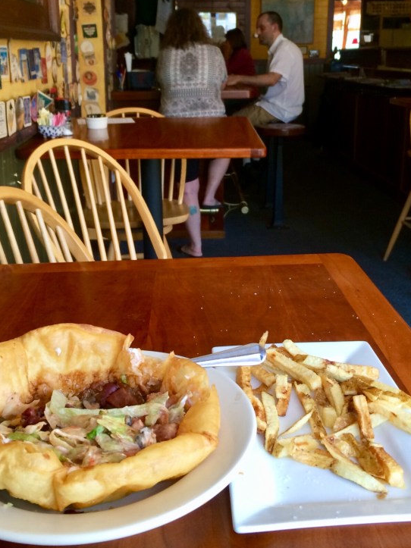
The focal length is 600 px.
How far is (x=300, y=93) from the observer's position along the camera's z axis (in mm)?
5198

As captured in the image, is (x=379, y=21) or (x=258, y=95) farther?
(x=379, y=21)

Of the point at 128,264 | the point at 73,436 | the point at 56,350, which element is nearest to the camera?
the point at 73,436

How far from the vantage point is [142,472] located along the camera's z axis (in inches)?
18.5

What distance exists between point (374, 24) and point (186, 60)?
7056 mm

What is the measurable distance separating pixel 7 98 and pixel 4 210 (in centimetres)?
98

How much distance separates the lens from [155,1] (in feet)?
25.7

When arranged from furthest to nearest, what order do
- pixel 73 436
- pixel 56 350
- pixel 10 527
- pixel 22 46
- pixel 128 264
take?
pixel 22 46
pixel 128 264
pixel 56 350
pixel 73 436
pixel 10 527

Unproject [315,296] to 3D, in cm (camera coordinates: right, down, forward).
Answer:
(18, 4, 100)

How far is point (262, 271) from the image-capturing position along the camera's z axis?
112 cm

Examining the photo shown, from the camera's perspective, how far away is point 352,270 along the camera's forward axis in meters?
1.12

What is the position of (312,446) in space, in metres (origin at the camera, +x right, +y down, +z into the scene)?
(0.10, 0.17, 0.60)

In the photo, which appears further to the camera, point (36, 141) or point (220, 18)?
point (220, 18)

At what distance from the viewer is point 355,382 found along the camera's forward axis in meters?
0.69

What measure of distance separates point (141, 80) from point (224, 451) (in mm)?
5148

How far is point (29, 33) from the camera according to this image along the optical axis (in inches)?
87.7

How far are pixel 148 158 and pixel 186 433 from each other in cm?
191

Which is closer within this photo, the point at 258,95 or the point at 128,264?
the point at 128,264

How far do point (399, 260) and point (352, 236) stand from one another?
1.90 feet

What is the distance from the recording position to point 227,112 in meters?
6.04

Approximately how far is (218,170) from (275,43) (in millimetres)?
1728

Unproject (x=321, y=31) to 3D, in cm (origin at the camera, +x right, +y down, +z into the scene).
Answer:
(186, -386, 937)

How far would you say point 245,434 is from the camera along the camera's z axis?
0.54m
